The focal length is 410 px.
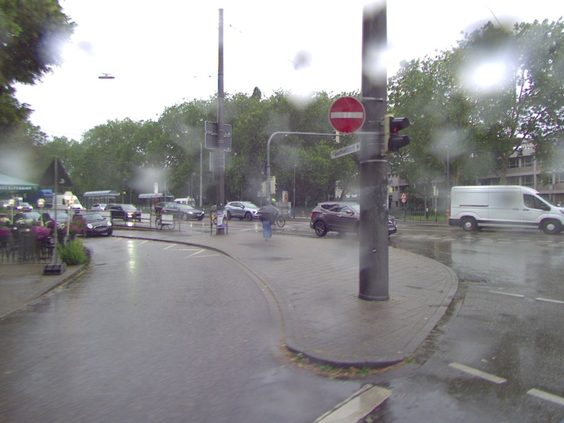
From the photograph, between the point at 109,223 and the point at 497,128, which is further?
the point at 497,128

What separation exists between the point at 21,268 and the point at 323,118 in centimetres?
930

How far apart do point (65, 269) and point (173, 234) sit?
11.6m

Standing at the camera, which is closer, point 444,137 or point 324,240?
point 324,240

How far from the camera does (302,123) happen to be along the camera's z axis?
21.9ft

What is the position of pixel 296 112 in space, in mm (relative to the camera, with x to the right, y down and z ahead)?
(228, -1534, 6646)

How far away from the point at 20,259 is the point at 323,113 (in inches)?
421

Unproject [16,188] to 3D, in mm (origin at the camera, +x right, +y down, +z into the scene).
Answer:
(-10439, -845, 15570)

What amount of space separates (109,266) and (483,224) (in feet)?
63.8

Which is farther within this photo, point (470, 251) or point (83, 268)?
point (470, 251)

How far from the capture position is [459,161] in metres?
52.6

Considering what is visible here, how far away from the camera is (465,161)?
52283 millimetres

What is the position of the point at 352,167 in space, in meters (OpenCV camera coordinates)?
(11.20, -6.80, 66.64)

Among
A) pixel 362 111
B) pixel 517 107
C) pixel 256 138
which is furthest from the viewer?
pixel 256 138

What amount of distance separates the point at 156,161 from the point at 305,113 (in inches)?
2923

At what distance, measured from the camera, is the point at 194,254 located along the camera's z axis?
14.2m

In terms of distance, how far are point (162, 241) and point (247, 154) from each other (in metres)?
50.6

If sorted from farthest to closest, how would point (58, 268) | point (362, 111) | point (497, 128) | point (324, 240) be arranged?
point (497, 128), point (324, 240), point (58, 268), point (362, 111)

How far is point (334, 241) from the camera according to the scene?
56.4 feet

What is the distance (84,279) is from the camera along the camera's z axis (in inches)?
493

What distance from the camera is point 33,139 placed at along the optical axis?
6546cm

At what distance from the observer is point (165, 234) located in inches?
891

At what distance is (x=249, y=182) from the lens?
69.1 meters
